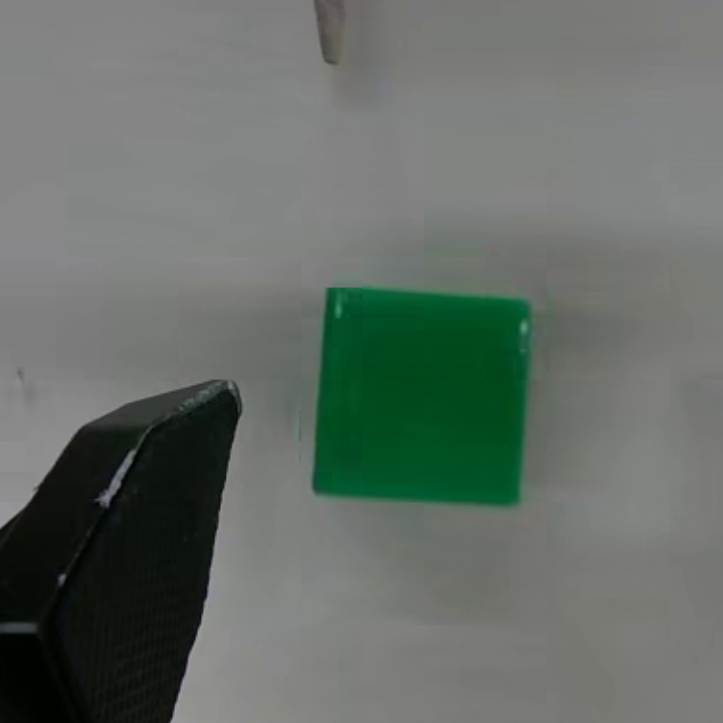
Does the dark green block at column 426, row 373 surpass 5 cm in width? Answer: No
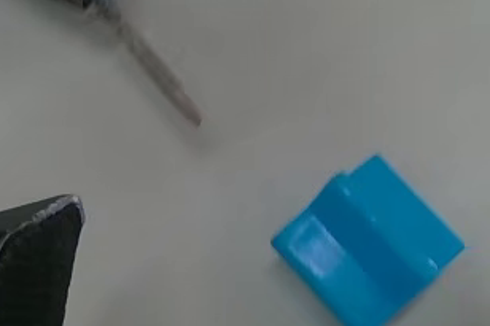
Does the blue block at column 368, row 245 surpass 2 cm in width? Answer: Yes
